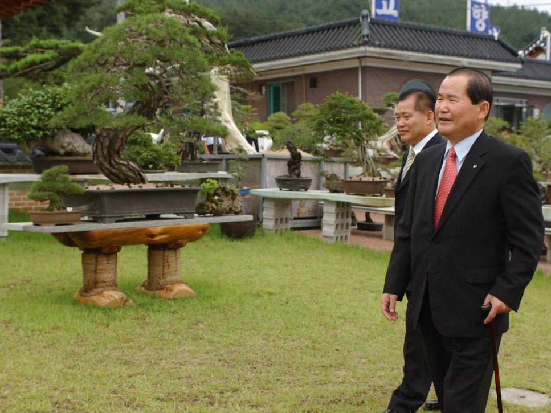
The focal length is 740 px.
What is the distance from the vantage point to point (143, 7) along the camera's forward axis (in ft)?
29.9

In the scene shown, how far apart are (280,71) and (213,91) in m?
15.9

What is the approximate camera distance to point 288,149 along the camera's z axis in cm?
1168

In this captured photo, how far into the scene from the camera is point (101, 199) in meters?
6.46

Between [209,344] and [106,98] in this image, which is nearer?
[209,344]

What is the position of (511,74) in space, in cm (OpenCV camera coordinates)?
(786, -439, 2483)

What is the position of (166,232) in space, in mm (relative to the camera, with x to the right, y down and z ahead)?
(-1006, 236, 6753)

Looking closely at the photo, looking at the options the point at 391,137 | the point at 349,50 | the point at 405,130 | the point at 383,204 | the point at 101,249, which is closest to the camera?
the point at 405,130

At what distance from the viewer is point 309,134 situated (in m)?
11.4

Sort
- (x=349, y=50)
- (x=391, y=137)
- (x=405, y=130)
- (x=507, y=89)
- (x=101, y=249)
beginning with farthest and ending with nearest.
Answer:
(x=507, y=89)
(x=349, y=50)
(x=391, y=137)
(x=101, y=249)
(x=405, y=130)

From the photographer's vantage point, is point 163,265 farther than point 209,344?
Yes

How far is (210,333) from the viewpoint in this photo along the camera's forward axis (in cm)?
572

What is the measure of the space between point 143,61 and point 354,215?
761cm

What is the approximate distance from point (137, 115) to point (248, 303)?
6.45 ft

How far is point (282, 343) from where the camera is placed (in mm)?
5533

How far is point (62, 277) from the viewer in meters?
7.68

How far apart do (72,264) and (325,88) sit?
14.0 m

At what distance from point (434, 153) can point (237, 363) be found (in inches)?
92.9

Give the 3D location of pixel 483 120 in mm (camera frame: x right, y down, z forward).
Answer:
(844, -349, 3019)

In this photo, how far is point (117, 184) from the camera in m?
6.88

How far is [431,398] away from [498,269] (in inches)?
71.6

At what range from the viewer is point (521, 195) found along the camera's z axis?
286 cm

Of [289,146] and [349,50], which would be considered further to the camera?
[349,50]
